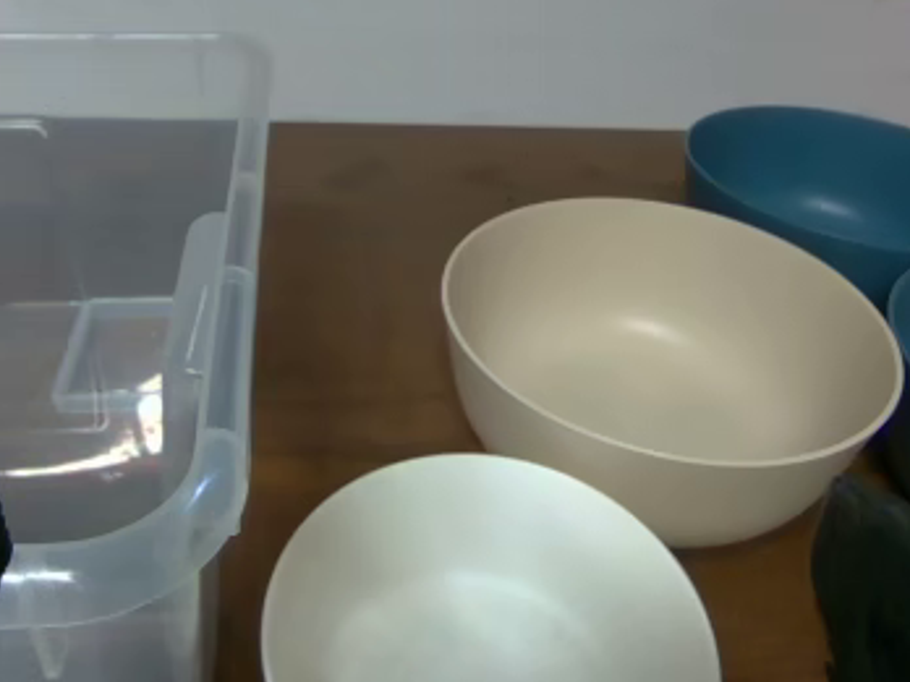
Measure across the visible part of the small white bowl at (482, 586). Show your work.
Real span ~ 11.8 cm
Opposite edges: (270, 578), (689, 578)
Span in the image = 689 - 270 = 419 px
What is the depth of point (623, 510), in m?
0.255
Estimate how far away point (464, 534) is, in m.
0.274
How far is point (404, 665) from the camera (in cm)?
25.6
